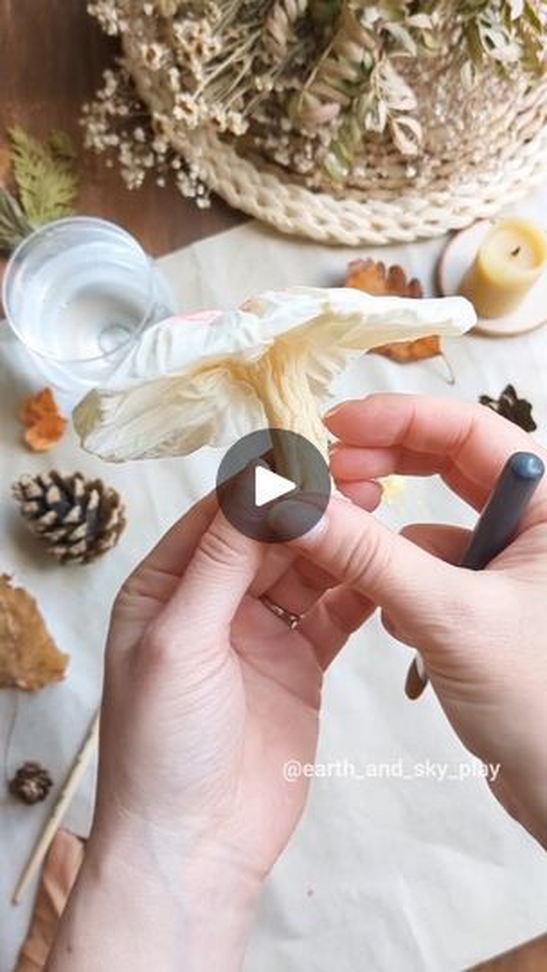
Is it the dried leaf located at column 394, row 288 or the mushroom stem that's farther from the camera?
The dried leaf

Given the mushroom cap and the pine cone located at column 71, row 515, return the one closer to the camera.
The mushroom cap

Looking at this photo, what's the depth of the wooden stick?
667 mm

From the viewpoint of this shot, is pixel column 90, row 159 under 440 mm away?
Nope

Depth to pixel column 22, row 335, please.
704 mm

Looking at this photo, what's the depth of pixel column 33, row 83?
746 mm

